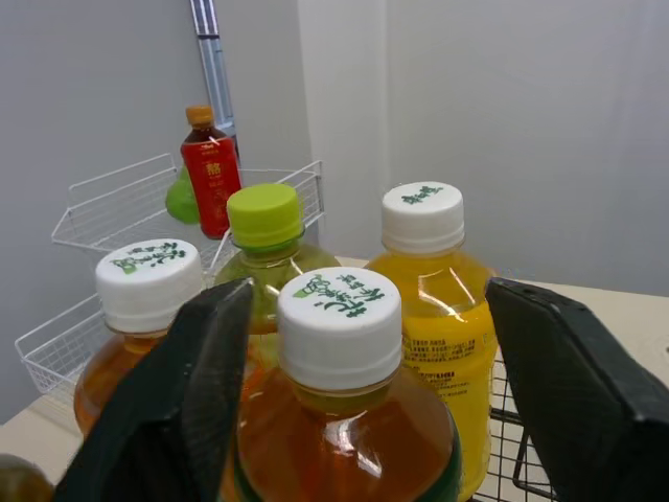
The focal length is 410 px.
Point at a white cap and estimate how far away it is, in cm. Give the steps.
Location: (340, 313)
Endpoints: (278, 328), (400, 328)
Span in pixels = 400 - 278 = 122 px
Real span ≈ 2.9 cm
Distance from the camera = focal length * real span / span in pixels = 410 * 2.9 / 122 = 9.7 cm
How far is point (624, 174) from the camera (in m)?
0.799
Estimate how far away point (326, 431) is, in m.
0.099
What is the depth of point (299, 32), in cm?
70.5
